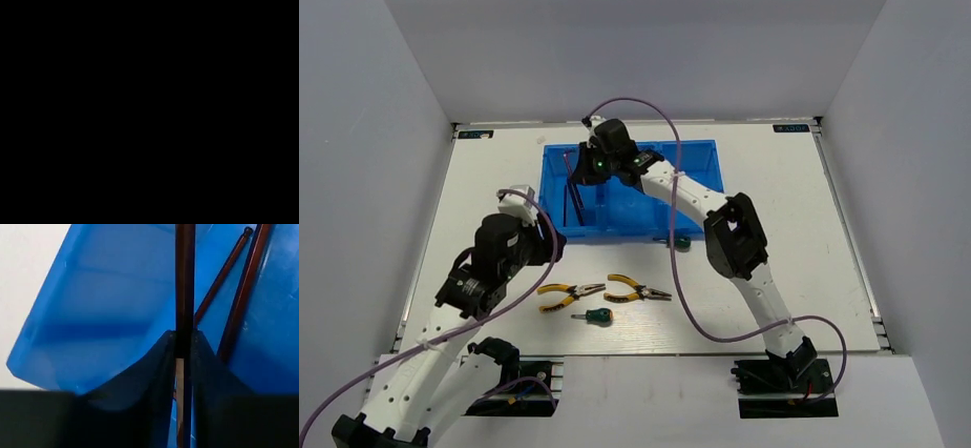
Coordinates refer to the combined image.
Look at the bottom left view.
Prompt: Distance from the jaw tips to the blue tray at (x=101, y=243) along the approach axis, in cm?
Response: Close to 5.6 centimetres.

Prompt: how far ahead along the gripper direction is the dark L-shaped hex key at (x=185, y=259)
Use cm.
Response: About 1.3 centimetres along the axis.

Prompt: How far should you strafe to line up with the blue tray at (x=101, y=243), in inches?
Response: I'd say 1.9 inches to the left.

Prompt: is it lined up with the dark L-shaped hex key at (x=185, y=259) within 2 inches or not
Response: Yes.

